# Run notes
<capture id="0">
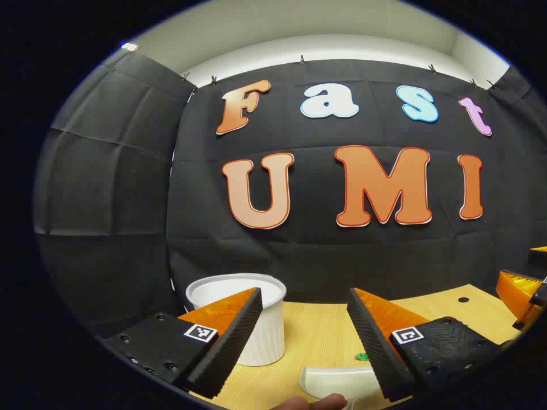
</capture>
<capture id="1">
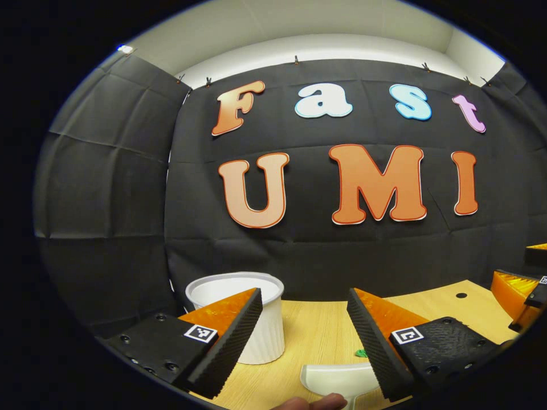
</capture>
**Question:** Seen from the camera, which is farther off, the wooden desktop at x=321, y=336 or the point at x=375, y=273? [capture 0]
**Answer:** The point at x=375, y=273

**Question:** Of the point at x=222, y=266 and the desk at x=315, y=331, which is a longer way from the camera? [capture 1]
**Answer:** The point at x=222, y=266

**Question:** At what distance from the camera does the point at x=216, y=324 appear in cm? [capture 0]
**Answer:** 8.2 cm

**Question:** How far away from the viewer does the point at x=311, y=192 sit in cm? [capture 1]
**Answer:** 56.0 cm

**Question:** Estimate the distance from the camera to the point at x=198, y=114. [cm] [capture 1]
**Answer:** 71.4 cm

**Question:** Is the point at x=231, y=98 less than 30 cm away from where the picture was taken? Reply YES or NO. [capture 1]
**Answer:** NO

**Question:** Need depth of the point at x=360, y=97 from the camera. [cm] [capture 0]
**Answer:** 50.7 cm

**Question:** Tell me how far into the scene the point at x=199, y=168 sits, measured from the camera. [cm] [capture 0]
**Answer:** 68.5 cm

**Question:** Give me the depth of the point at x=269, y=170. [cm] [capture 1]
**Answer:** 60.3 cm

